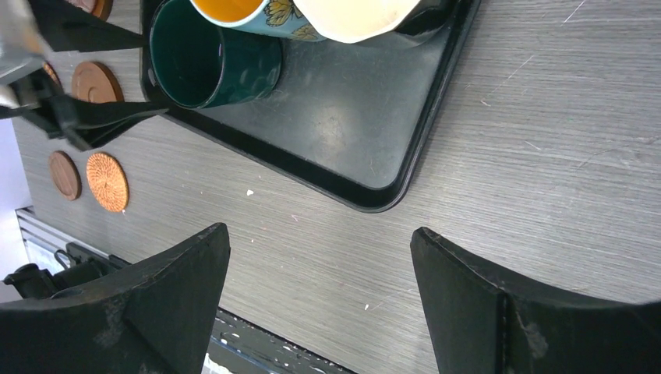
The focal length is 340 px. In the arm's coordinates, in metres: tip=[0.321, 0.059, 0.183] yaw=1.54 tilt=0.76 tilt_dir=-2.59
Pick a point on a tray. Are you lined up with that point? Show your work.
Tray: pixel (336, 130)
Going straight down, the gripper lands at: (406, 172)
Error right in the image ≈ -0.075 m
Error up in the image ≈ 0.030 m
Image right, in the arm's axes = (cos(yaw), sin(yaw)) = (cos(1.54), sin(1.54)) = (0.031, 1.000)
Image up, in the arm's axes = (-sin(yaw), cos(yaw)) = (-1.000, 0.031)
Move = error right · image right + error up · image up = -0.075 · (0.031, 1.000) + 0.030 · (-1.000, 0.031) = (-0.032, -0.074) m
Goal = tip + move = (0.321, 0.059) + (-0.032, -0.074) = (0.289, -0.015) m
Length of the move = √((-0.032)² + (-0.074)²) = 0.081 m
Lined up (within 0.02 m)? 0.081 ≥ 0.02, so no
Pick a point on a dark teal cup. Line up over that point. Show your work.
Dark teal cup: pixel (200, 62)
Going straight down, the gripper lands at: (406, 172)
Error right in the image ≈ -0.209 m
Error up in the image ≈ 0.095 m
Image right, in the arm's axes = (cos(yaw), sin(yaw)) = (cos(1.54), sin(1.54)) = (0.031, 1.000)
Image up, in the arm's axes = (-sin(yaw), cos(yaw)) = (-1.000, 0.031)
Move = error right · image right + error up · image up = -0.209 · (0.031, 1.000) + 0.095 · (-1.000, 0.031) = (-0.101, -0.206) m
Goal = tip + move = (0.321, 0.059) + (-0.101, -0.206) = (0.220, -0.147) m
Length of the move = √((-0.101)² + (-0.206)²) = 0.229 m
Lined up before the move (within 0.02 m)? 0.229 ≥ 0.02, so no
